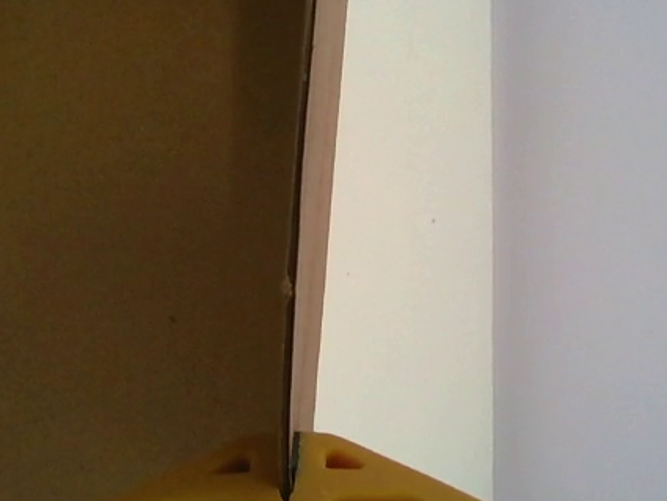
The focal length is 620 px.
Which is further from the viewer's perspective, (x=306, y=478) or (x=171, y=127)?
(x=171, y=127)

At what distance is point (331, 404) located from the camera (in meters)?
0.30

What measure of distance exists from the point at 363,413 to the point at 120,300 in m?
0.24

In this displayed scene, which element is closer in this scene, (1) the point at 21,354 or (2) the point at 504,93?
(1) the point at 21,354

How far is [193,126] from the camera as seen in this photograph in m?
0.12

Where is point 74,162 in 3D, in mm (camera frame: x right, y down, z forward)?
(-52, -18, 119)

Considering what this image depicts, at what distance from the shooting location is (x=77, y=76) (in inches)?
4.62

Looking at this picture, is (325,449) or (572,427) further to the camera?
(572,427)

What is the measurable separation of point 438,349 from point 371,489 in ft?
1.19

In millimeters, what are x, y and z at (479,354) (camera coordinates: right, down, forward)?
(119, 85, 515)

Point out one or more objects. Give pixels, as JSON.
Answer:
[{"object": "upright wall", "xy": [322, 173]}]

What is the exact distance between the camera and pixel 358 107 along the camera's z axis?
0.29 m

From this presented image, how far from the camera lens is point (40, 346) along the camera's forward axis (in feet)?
0.41

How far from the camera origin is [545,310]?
0.53 m

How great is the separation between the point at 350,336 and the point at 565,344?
29.1cm

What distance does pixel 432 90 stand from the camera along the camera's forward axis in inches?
14.08

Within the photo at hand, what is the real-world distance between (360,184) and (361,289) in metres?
0.05

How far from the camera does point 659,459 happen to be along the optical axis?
0.53 metres
